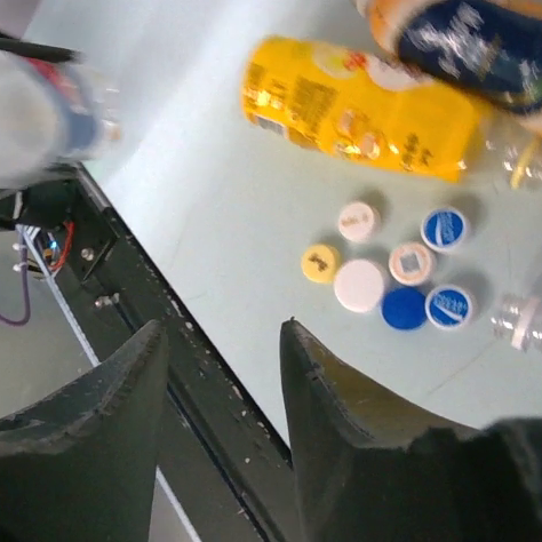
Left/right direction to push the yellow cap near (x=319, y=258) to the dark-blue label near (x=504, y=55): right.
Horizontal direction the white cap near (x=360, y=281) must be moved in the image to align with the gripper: left.
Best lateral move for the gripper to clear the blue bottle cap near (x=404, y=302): left.
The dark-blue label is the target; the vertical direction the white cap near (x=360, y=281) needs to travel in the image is up.
